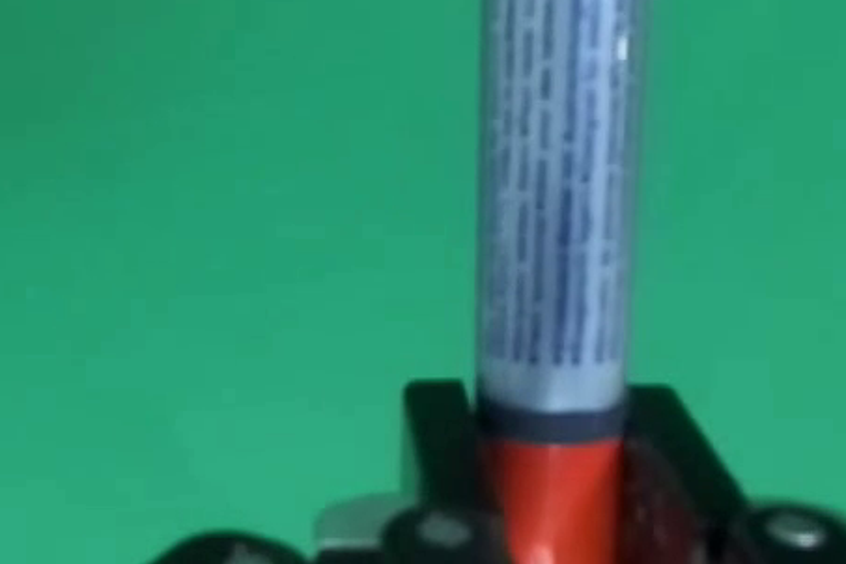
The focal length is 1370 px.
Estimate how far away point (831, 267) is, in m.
0.459
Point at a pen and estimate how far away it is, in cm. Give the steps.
Pixel: (576, 55)
Edge pixels: (480, 161), (633, 169)
Apparent size = √((633 - 480)² + (169 - 161)²) = 153 px
True size ≈ 1.6 cm
Distance = focal length × true size / apparent size = 1370 × 1.6 / 153 = 14.3 cm
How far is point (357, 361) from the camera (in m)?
0.491
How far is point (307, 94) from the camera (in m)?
0.383
